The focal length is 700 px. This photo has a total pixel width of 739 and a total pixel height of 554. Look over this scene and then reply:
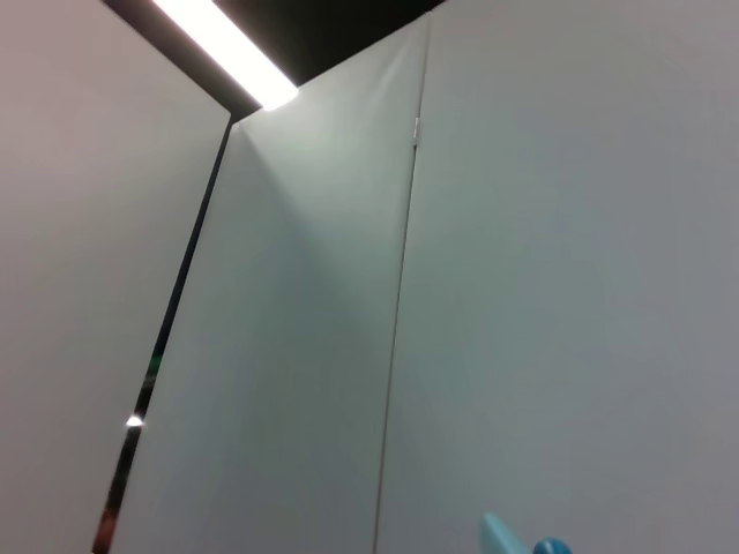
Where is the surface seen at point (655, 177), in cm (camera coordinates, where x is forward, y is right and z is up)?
(52.2, 20.6, 7.5)

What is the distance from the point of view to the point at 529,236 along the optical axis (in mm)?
585

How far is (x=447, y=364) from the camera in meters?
0.601

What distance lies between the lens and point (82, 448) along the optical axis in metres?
0.788

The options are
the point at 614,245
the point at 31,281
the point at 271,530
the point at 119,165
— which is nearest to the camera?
the point at 614,245

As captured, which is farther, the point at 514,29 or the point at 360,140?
the point at 360,140

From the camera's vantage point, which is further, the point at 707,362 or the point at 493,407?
the point at 493,407

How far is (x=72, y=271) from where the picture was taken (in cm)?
82.1

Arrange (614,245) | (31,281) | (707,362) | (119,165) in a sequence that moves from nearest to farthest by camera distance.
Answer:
(707,362) → (614,245) → (31,281) → (119,165)

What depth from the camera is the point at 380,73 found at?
2.762 feet

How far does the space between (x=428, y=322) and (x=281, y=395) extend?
0.643ft

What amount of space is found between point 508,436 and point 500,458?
1.7cm

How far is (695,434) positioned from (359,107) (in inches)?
21.82

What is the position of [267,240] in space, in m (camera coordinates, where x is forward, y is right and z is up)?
(0.872, -0.137, 0.047)

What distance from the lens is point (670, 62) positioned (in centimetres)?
55.0

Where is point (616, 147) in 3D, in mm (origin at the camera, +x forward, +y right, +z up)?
(556, 188, 103)

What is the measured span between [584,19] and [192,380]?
22.92 inches

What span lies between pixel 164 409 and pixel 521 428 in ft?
1.600

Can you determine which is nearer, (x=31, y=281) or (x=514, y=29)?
(x=514, y=29)

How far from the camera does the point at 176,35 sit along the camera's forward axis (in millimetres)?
2143

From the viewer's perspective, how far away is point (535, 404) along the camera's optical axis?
20.66 inches

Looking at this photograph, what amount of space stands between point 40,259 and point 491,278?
51.7cm

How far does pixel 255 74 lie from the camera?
2.198 m
